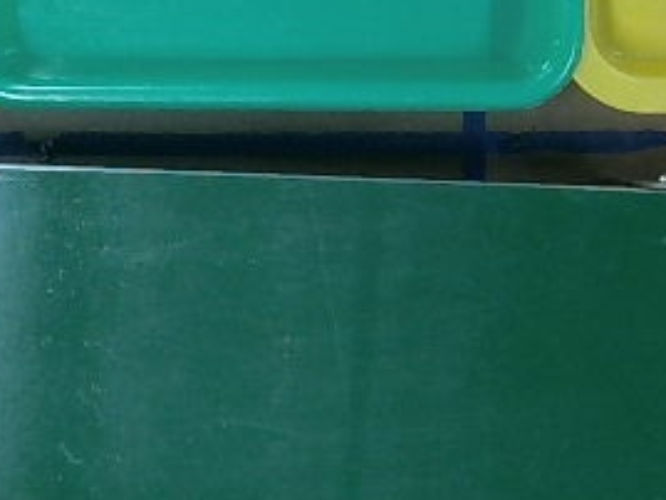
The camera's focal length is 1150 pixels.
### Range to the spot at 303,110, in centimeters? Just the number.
45.5

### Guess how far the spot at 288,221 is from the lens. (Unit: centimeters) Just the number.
41.8

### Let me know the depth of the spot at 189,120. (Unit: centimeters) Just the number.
48.2

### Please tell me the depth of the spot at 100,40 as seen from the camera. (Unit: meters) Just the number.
0.475

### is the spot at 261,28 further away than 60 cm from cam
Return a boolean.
false

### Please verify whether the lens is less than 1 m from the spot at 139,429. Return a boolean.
true

